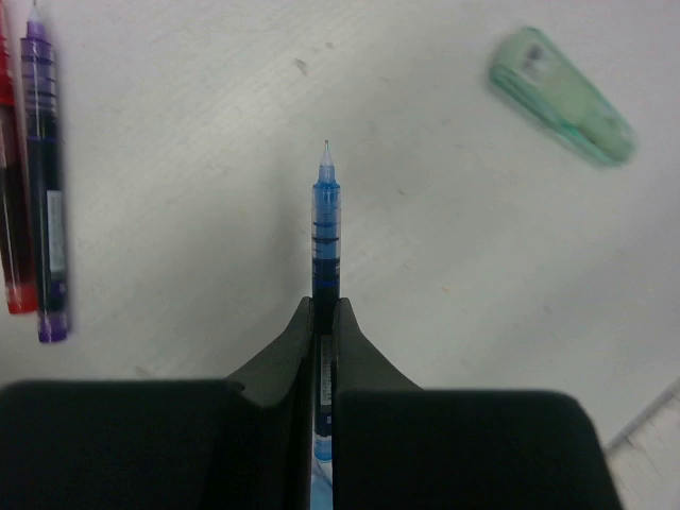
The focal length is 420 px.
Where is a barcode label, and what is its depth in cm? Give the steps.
Location: (55, 225)
Opposite edges: (54, 190), (57, 272)
Apparent size = √((57 - 54)² + (272 - 190)²) = 82 px
Actual size ≈ 3.0 cm
Depth = focal length × actual size / apparent size = 420 × 3.0 / 82 = 15.4 cm
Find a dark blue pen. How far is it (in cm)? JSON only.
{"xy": [46, 199], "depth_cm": 14.5}
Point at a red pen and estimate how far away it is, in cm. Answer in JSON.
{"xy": [15, 234], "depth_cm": 14.4}
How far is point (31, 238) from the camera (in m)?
0.148
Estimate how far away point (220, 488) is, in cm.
3.6
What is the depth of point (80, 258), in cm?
15.6
